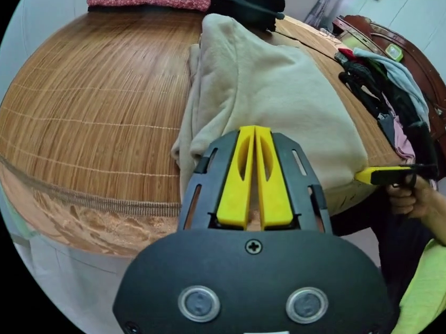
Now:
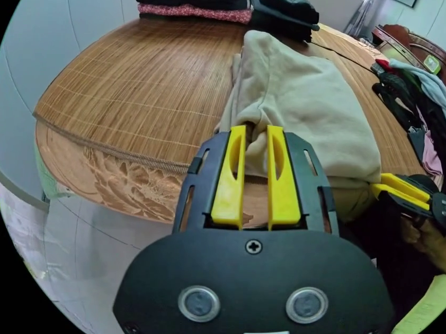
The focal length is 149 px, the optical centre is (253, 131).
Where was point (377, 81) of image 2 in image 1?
[342, 70]
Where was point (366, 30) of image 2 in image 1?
[326, 20]
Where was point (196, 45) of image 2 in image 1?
[147, 37]
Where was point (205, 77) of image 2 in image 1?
[156, 74]
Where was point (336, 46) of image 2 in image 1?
[299, 36]
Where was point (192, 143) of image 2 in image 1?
[146, 170]
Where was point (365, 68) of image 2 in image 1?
[329, 57]
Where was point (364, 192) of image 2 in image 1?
[351, 188]
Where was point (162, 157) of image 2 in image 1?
[112, 196]
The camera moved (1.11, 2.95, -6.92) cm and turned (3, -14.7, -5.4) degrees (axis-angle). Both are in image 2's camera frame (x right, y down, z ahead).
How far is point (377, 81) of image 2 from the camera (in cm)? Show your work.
In image 1: (342, 70)
Lens distortion: too large to triangulate
Depth by eye ≈ 83.0 cm
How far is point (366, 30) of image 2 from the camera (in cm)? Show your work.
In image 1: (326, 20)
Lens distortion: too large to triangulate
Depth by eye ≈ 206.3 cm
